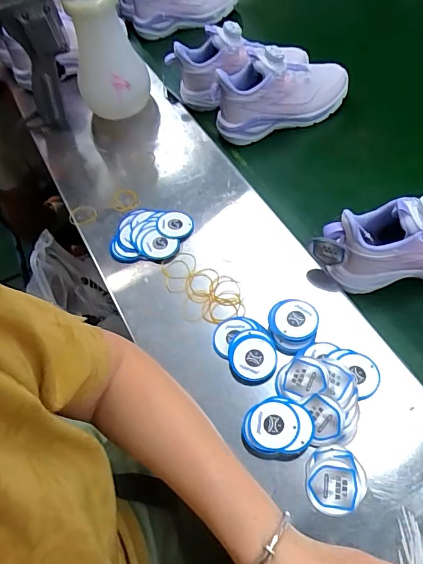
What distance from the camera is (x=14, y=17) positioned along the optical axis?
0.577 meters

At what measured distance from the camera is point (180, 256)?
1.798ft

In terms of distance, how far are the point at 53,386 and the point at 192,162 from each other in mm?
447

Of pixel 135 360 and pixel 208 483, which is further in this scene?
pixel 135 360

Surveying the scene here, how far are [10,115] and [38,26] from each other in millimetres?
479

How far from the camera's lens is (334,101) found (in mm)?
682

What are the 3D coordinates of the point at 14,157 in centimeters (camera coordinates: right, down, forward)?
(-46.8, -29.3, 106.1)

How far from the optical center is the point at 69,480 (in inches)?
11.52

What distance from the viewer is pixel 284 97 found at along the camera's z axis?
0.649 metres

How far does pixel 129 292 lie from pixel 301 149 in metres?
0.352

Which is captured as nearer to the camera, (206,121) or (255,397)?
(255,397)

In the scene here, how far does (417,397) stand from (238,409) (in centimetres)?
18.1

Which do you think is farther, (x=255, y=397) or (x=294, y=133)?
(x=294, y=133)

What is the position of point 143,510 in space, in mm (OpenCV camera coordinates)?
(-71, 239, 437)

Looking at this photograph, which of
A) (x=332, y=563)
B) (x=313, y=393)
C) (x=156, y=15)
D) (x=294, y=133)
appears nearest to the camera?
(x=332, y=563)

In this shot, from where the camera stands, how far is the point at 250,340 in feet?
1.526

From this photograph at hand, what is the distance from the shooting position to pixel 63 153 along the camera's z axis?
695 mm

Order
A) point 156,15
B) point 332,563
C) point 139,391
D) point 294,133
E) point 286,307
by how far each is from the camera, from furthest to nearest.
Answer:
1. point 156,15
2. point 294,133
3. point 286,307
4. point 139,391
5. point 332,563

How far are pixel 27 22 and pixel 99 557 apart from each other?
2.051 ft

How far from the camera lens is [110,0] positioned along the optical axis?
1.952 ft

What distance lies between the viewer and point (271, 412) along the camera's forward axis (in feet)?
1.358

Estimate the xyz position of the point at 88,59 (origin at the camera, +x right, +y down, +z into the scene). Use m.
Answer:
(-0.178, -0.321, 0.653)
